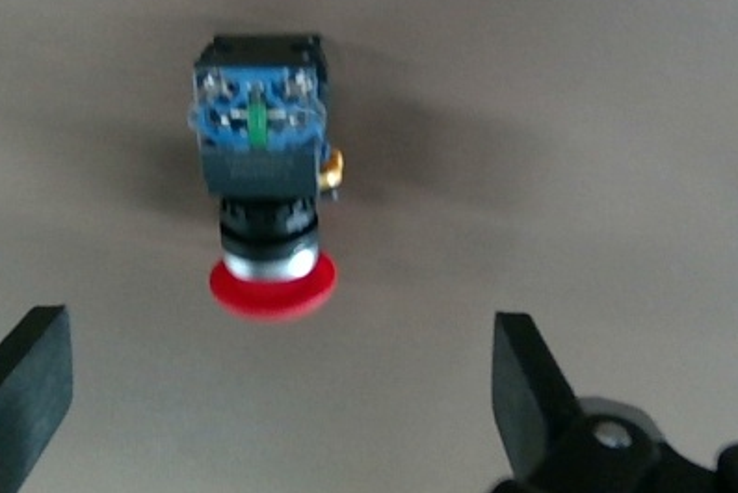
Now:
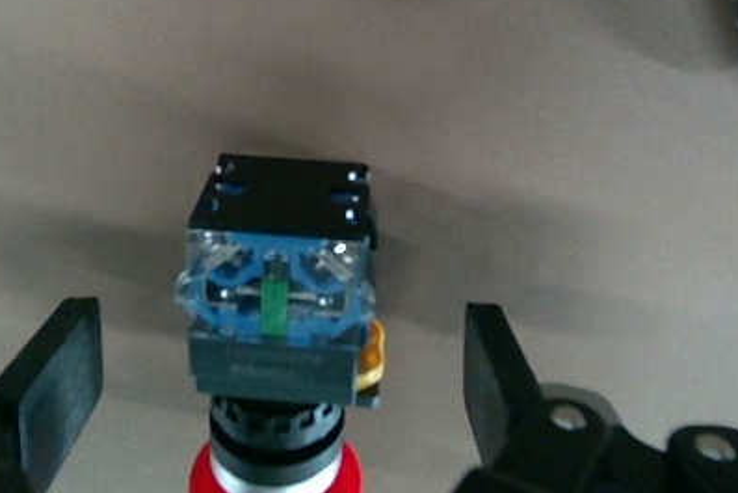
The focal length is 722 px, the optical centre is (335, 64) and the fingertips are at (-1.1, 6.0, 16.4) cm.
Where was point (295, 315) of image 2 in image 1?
[272, 130]
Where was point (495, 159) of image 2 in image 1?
[411, 24]
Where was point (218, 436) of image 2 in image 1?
[226, 233]
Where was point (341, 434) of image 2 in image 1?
[316, 230]
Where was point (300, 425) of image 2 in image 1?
[283, 217]
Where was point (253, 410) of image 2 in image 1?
[249, 207]
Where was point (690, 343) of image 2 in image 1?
[576, 160]
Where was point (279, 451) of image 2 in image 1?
[270, 235]
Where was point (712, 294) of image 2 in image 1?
[587, 119]
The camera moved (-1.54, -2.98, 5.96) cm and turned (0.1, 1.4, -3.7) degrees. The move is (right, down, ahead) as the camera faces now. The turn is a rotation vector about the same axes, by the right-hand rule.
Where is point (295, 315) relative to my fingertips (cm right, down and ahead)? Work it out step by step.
In image 1: (272, 130)
Lens distortion: small
Corrected for the turn = (272, 130) rotated by (-0.1, -1.4, 3.7) degrees = (250, 127)
Shift in y = 127 - 315 = -188 px
Pixels from centre = 127 - 64 = 63 px
Depth = (focal length · move down - pixels from centre · move ahead) / shift = (722 · (-2.98) - 63 · 5.96) / (-188) = (-2151.56 - 375.48) / (-188) = -2527.04 / (-188) = 13.4 cm
Right of the camera = (x - centre x) · depth / focal length = (295 - 335) · 13.4 / 722 = -0.7 cm
Down from the camera = (y - centre y) · depth / focal length = (315 - 64) · 13.4 / 722 = 4.7 cm
From the fingertips = (right, down, depth) - fingertips = (-0.7, 4.7, 13.4) - (-1.1, 6.0, 16.4) = (0.4, -1.3, -3.0) cm
Between the fingers? maybe
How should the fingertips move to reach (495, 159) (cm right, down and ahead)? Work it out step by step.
In image 1: (411, 24)
Lens distortion: small
Corrected for the turn = (411, 24) rotated by (-0.1, -1.4, 3.7) degrees = (396, 30)
Shift in y = 30 - 159 = -129 px
Pixels from centre = 30 - 64 = -34 px
Depth = (focal length · move down - pixels from centre · move ahead) / shift = (722 · (-2.98) - (-34) · 5.96) / (-129) = (-2151.56 - (-202.64)) / (-129) = -1948.92 / (-129) = 15.1 cm
Right of the camera = (x - centre x) · depth / focal length = (495 - 335) · 15.1 / 722 = 3.3 cm
Down from the camera = (y - centre y) · depth / focal length = (159 - 64) · 15.1 / 722 = 2.0 cm
From the fingertips = (right, down, depth) - fingertips = (3.3, 2.0, 15.1) - (-1.1, 6.0, 16.4) = (4.4, -4.0, -1.3) cm
Between the fingers? no
